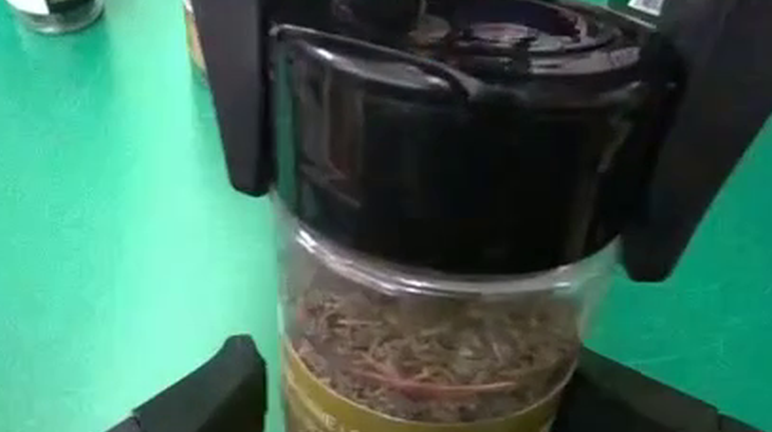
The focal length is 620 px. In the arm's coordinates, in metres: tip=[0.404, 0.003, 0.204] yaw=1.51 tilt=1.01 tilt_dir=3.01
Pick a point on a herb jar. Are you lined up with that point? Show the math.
Herb jar: at (423, 321)
Spot straight below the gripper: (400, 368)
Offset right in the image ≈ -0.005 m, ignoring height (the point only appears right of the landing spot because of the viewpoint)
Offset up in the image ≈ -0.016 m, ignoring height (the point only appears above the landing spot because of the viewpoint)
Image right, in the arm's axes = (cos(yaw), sin(yaw)) = (cos(1.51), sin(1.51)) = (0.061, 0.998)
Image up, in the arm's axes = (-sin(yaw), cos(yaw)) = (-0.998, 0.061)
Move = offset right × image right + offset up × image up = -0.005 × (0.061, 0.998) + (-0.016) × (-0.998, 0.061) = (0.016, -0.006) m
Target = tip + move = (0.404, 0.003) + (0.016, -0.006) = (0.420, -0.003) m
Distance to move = √(0.016² + (-0.006)²) = 0.017 m
Lined up (within 0.02 m)? 0.017 < 0.02, so yes
